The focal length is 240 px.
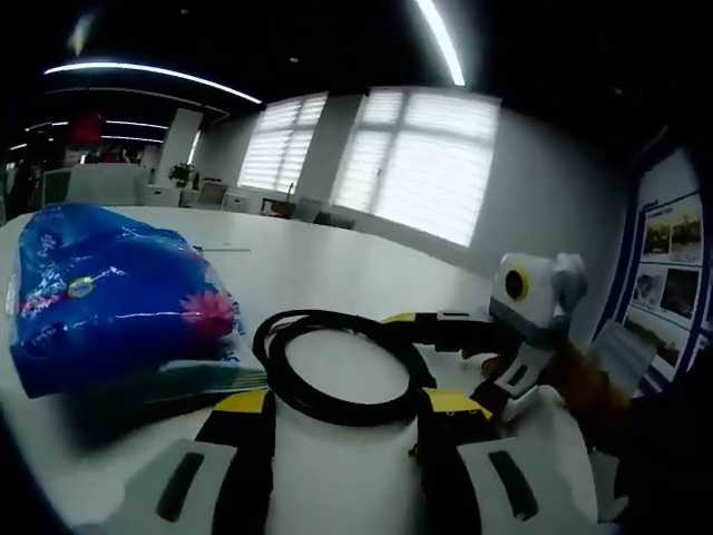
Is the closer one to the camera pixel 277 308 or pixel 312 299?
pixel 277 308

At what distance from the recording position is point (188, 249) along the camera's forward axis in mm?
123

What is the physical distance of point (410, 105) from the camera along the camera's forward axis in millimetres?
2075

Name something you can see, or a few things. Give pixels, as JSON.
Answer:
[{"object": "white table", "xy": [334, 261]}, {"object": "blue plastic package", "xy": [111, 295]}, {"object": "coiled black cable", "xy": [338, 368]}]

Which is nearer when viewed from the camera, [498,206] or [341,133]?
[498,206]

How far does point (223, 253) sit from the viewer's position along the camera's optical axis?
36.2 cm

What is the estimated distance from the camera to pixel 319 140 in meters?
2.80

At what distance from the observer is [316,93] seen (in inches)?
111.23

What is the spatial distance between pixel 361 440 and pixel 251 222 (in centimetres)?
83.4

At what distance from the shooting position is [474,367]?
0.24 meters

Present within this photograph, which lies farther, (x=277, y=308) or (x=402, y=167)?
(x=402, y=167)

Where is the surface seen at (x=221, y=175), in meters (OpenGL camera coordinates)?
(-2.897, 2.386, -4.242)

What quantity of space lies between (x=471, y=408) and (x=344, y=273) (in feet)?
1.30

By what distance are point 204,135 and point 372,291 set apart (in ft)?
22.64

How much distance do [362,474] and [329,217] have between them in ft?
7.83

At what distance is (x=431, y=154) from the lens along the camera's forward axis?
2.04 meters

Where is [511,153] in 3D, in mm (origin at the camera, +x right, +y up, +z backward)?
(1496, 1220, -1578)

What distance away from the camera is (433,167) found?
2.05 metres
